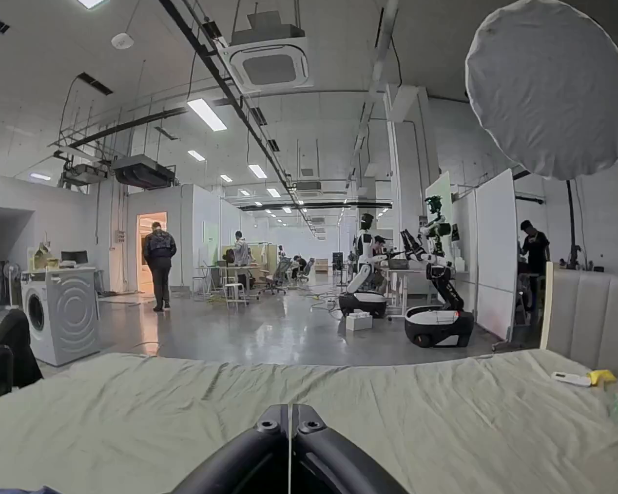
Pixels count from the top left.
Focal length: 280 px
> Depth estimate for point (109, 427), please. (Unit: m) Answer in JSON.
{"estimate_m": 0.43}
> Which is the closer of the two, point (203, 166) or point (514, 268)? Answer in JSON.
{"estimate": "point (514, 268)"}
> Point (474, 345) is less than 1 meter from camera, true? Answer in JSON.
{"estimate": false}
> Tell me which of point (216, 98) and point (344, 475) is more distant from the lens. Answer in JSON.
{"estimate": "point (216, 98)"}
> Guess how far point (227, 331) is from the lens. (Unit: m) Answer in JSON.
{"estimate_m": 3.41}
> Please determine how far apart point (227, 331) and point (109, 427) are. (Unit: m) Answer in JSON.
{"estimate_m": 3.12}
